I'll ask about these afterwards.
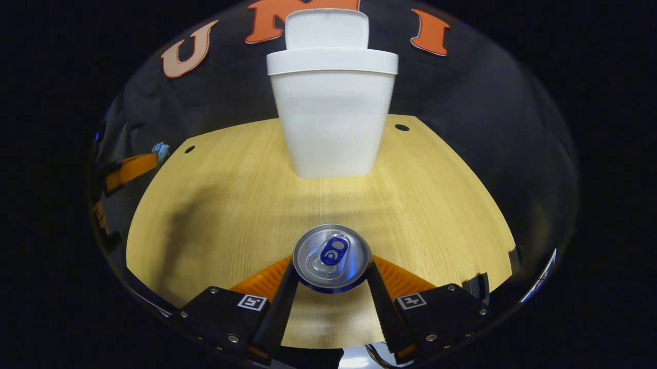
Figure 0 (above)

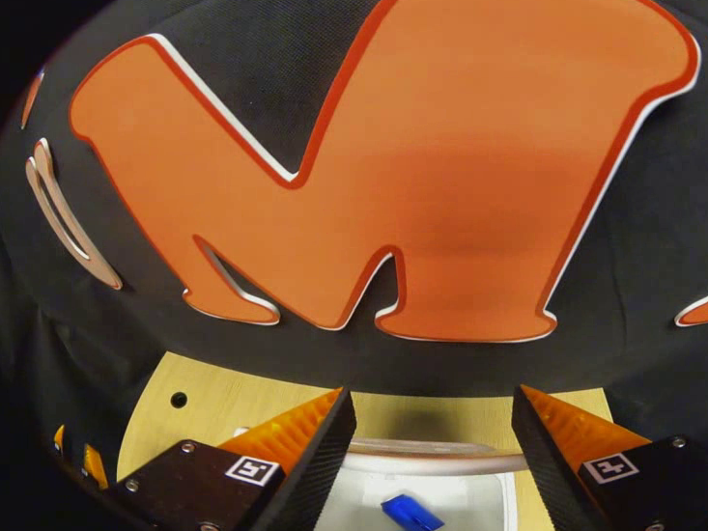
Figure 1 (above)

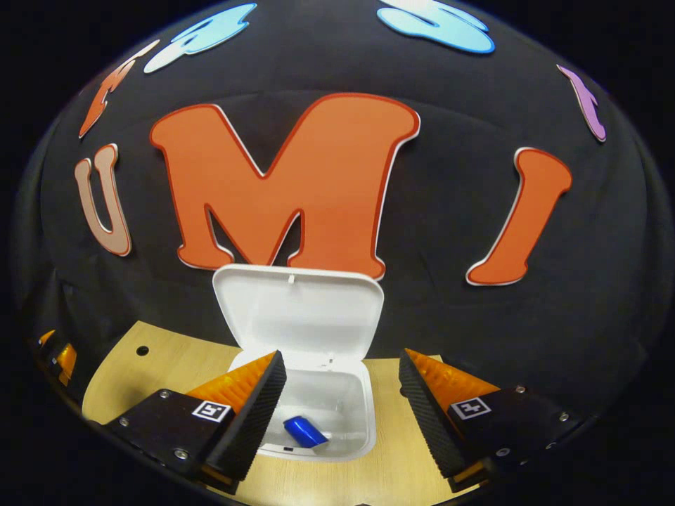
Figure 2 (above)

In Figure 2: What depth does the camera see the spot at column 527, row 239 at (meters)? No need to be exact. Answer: 0.28 m.
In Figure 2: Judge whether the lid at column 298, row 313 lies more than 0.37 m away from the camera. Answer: Nope.
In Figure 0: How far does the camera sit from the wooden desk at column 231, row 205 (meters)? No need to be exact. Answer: 0.28 m.
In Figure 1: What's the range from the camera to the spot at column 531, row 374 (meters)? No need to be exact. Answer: 0.33 m.
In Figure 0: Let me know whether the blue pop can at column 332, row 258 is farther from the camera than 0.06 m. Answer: Yep.
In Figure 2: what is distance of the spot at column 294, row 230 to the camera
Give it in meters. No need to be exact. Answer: 0.29 m.
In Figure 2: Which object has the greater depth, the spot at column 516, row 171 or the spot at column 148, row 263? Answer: The spot at column 148, row 263.
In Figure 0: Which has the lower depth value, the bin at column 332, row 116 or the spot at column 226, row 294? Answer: The spot at column 226, row 294.
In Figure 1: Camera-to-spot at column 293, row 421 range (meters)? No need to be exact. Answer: 0.11 m.
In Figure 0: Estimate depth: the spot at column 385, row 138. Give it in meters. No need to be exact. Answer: 0.44 m.
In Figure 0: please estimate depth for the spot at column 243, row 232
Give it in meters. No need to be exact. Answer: 0.24 m.
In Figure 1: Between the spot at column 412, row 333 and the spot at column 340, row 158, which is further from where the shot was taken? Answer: The spot at column 412, row 333.
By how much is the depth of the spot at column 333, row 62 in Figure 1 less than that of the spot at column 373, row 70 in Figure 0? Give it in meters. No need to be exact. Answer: 0.06 m.
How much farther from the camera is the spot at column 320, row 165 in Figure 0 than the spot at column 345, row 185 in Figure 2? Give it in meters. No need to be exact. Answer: 0.05 m.
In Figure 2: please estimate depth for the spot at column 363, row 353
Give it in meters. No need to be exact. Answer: 0.28 m.
